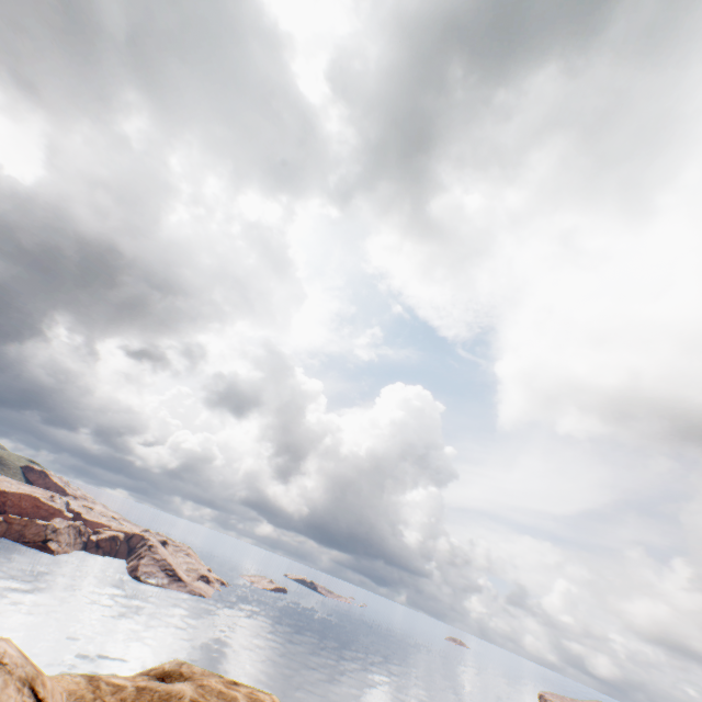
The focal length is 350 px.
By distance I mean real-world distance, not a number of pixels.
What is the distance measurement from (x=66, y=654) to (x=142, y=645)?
17745 millimetres

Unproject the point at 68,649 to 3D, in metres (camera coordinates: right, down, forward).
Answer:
(-51.90, 54.93, 64.50)

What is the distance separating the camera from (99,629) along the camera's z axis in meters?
76.8

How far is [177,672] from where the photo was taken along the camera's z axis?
20.0 feet

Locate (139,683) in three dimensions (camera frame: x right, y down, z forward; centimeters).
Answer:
(-306, 482, 508)

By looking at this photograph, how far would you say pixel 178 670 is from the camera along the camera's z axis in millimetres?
6164

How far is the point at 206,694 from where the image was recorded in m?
5.20

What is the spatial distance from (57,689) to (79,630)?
103554mm

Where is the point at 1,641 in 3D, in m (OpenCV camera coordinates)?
(-3.52, 2.92, 3.53)

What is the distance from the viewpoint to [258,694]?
562cm

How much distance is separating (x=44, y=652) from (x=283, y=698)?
48.0 meters

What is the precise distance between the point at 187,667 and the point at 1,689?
4499 mm

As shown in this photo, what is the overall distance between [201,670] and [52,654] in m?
87.9

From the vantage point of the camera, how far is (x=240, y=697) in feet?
17.5

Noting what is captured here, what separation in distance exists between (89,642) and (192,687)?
97093 millimetres

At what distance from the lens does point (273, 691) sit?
7844 centimetres

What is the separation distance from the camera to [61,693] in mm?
3457

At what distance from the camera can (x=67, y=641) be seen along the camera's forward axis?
67250 millimetres
